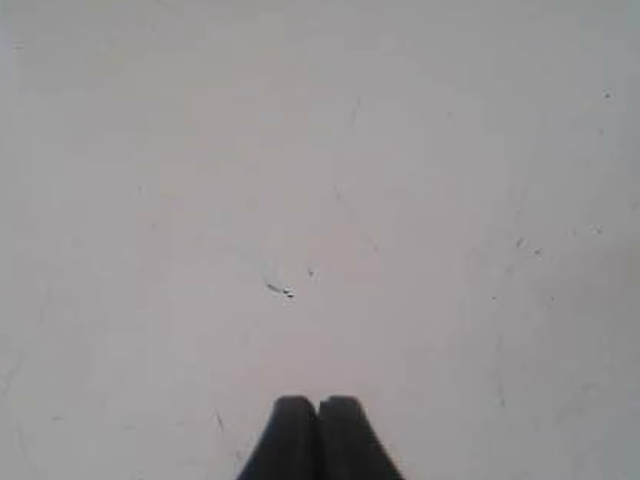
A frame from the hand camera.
Input: Between the spot at [310, 442] and the spot at [25, 365], how much farther out is the latter, in inches?
Output: 8.0 inches.
Input: does the spot at [488, 294] sit closer to the lens than the spot at [6, 448] does
Output: No.
Input: In this image, which is closer: the spot at [457, 180] or the spot at [446, 77]?
Output: The spot at [457, 180].
Input: Could you estimate how far the spot at [50, 53] is from the camera, in inches?
Output: 20.0 inches.
